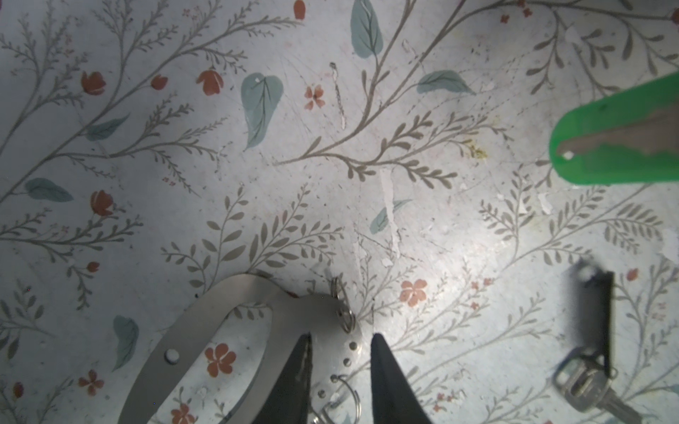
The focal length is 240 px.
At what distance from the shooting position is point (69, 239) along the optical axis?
0.389 ft

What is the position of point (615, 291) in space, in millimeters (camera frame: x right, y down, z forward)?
(141, 38, 121)

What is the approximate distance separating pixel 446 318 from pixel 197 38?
17.6 centimetres

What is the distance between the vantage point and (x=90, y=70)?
0.370 feet

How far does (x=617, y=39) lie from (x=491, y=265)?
116 millimetres

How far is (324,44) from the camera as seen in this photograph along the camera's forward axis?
11.3 centimetres

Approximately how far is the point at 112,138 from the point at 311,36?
0.106 meters

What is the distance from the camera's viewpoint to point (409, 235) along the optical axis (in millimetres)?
119

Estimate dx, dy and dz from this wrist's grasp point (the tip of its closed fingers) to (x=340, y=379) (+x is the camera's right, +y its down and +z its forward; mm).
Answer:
(1, 30, 29)

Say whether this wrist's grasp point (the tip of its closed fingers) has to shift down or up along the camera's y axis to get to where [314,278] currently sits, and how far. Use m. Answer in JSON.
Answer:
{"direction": "up", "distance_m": 0.019}

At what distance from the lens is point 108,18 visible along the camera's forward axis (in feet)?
0.365

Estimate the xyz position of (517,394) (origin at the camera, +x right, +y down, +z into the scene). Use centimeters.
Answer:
(9.4, 9.0, 12.5)

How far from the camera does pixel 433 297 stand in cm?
12.1

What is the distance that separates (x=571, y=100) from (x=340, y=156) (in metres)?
0.114

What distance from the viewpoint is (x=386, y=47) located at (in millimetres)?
113

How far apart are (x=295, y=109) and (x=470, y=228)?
0.335 feet

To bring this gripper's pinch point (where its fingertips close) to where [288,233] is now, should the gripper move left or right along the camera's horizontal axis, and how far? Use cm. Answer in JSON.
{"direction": "left", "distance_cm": 2.5}

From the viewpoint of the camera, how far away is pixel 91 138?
0.115 metres

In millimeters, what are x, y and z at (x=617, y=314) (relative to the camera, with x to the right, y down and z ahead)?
(143, 49, 122)

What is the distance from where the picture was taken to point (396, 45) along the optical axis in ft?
0.370

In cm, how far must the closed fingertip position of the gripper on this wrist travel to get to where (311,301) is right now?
2.9

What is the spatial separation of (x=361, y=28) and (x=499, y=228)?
0.370ft
